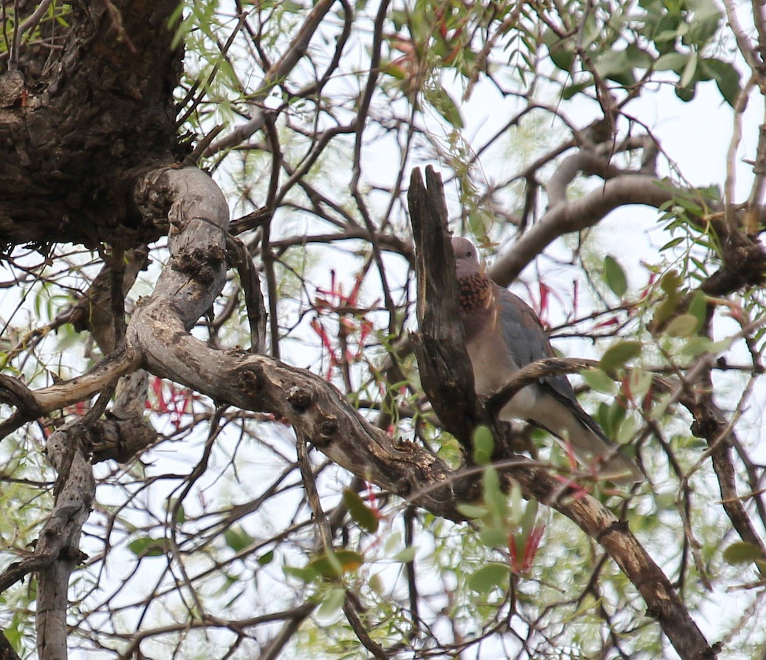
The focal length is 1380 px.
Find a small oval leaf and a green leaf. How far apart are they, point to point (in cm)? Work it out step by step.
Small oval leaf: at (360, 511), depth ≈ 111.2 cm
Green leaf: at (336, 563), depth ≈ 106.1 cm
Difference across the image ≈ 3.7 cm
Depth difference = 111.2 - 106.1 = 5.1 cm
Total distance = √(difference across the image² + depth difference²) = √(3.7² + 5.1²) = 6.3 cm
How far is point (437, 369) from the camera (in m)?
1.270
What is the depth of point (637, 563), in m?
1.237
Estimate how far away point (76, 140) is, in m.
1.609
